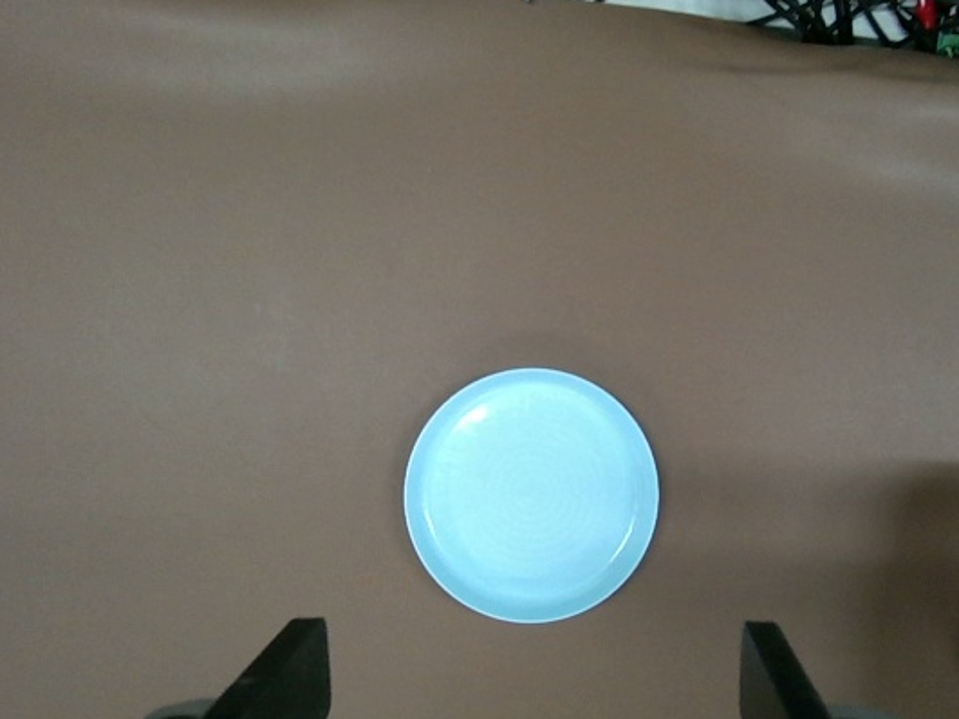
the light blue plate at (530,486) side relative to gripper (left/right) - Left.
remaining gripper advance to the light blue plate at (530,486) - 14 in.
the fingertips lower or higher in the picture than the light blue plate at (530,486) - Lower.
